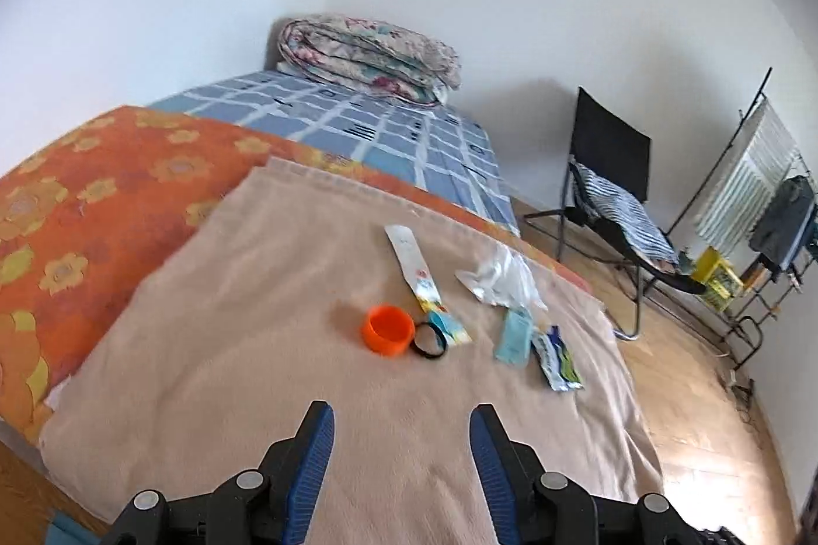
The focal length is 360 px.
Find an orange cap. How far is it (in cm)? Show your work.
Location: (389, 327)
Edge pixels: (365, 319), (410, 341)
Apparent size = √((410 − 365)² + (341 − 319)²) = 50 px
Real size ≈ 4.8 cm
Depth = focal length × real size / apparent size = 360 × 4.8 / 50 = 34.6 cm
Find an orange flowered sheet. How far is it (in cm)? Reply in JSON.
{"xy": [133, 182], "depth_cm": 39.2}
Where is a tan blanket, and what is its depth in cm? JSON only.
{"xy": [223, 345], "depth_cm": 28.3}
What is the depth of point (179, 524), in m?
0.061
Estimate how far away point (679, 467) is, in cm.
90.6
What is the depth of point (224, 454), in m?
0.227
